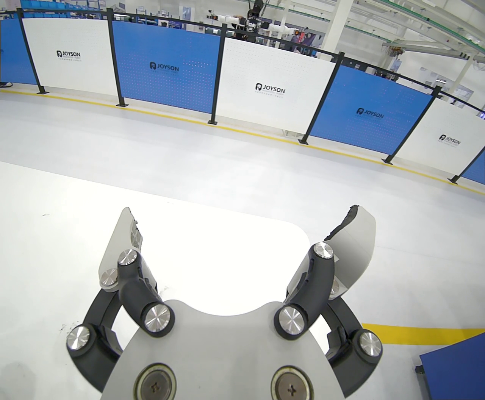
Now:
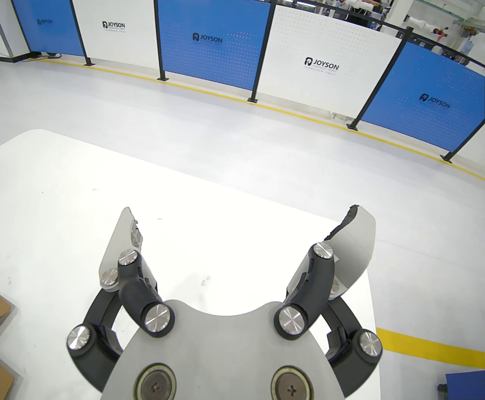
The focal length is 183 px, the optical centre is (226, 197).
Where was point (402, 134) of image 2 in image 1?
[347, 144]
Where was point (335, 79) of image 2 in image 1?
[283, 101]
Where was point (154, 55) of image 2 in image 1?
[111, 83]
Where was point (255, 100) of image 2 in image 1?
[215, 123]
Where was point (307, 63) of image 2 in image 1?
[257, 88]
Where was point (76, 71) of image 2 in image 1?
[29, 100]
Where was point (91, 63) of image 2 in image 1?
[45, 91]
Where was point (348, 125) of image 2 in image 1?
[300, 140]
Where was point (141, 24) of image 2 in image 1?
[97, 53]
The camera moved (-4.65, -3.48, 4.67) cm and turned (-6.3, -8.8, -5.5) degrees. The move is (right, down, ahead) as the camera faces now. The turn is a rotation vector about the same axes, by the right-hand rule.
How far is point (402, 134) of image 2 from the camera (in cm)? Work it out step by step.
Same point in image 1: (347, 144)
Lens distortion: too large to triangulate
Depth: about 209.4 cm
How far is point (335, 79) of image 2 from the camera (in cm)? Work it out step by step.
Same point in image 1: (283, 101)
Lens distortion: too large to triangulate
Depth: about 190.8 cm
